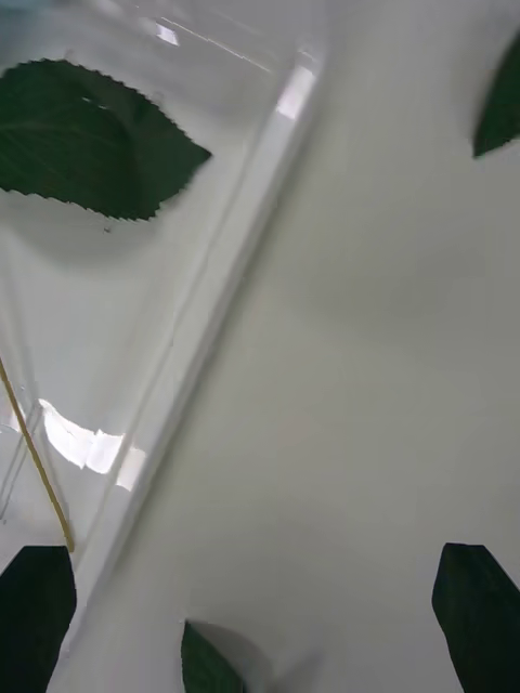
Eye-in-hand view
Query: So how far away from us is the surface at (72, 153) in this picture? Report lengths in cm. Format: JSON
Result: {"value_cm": 18.4}
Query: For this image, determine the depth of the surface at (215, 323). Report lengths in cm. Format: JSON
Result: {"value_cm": 23.8}
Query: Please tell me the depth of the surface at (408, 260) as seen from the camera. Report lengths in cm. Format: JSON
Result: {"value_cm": 23.5}
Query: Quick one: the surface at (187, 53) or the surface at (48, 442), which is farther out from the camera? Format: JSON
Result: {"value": "surface at (48, 442)"}
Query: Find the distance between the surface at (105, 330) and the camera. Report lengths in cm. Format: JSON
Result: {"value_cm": 23.3}
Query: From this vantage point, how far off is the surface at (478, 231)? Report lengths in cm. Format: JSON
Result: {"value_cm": 23.3}
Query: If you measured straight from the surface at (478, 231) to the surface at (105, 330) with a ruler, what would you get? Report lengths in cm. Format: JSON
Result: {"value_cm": 21.2}
